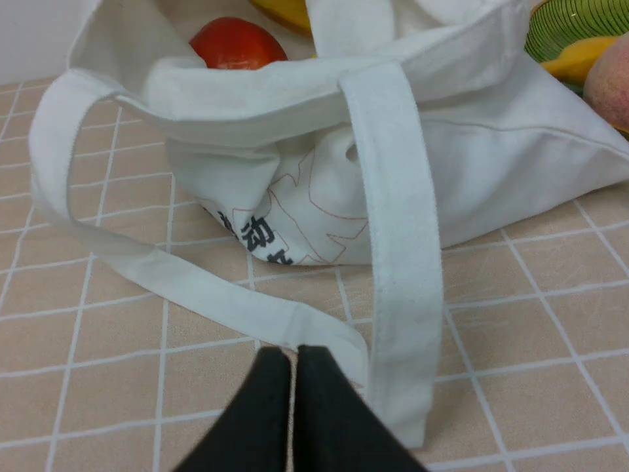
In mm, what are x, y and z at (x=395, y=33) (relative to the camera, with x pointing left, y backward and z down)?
(-37, -277, -93)

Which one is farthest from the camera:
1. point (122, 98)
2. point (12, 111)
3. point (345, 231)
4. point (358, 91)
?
point (12, 111)

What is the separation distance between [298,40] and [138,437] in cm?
25.4

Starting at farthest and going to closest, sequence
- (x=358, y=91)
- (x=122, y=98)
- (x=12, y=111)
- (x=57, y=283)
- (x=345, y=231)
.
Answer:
(x=12, y=111) → (x=57, y=283) → (x=345, y=231) → (x=122, y=98) → (x=358, y=91)

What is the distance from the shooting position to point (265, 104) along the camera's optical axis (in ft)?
0.789

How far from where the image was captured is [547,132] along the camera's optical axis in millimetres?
298

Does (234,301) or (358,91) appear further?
(234,301)

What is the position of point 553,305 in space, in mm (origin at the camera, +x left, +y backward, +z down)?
(-117, -299, 34)

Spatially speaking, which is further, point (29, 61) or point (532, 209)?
point (29, 61)

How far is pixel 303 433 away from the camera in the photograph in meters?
0.099

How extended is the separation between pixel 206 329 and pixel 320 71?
14.4 centimetres

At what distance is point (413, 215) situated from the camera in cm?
18.9

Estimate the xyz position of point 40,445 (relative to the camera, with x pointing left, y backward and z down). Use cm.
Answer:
(12.3, -26.0, 9.4)

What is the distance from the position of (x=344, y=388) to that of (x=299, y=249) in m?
0.204

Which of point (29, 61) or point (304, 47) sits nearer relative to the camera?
point (304, 47)

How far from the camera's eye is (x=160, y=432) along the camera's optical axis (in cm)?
26.1

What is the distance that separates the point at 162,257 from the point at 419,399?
174 millimetres

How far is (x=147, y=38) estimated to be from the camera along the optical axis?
0.282 meters

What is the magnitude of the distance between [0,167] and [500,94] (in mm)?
357

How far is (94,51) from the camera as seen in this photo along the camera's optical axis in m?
0.262

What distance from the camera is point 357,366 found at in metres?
0.275

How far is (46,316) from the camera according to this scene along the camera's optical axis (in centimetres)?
31.8

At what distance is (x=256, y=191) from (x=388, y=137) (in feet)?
0.346
